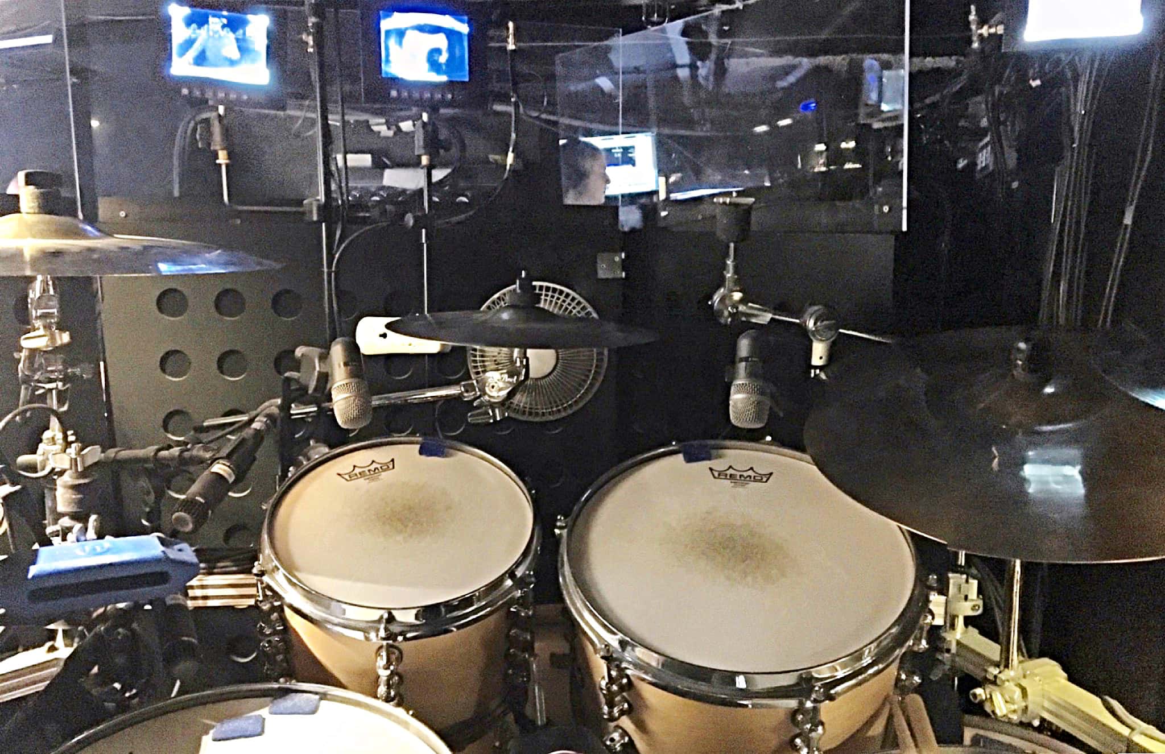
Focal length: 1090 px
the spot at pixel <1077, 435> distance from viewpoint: 826mm
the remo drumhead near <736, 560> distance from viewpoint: 1026mm
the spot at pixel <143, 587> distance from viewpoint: 928mm
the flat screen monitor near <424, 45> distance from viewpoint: 1408mm
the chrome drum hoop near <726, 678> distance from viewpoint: 921mm
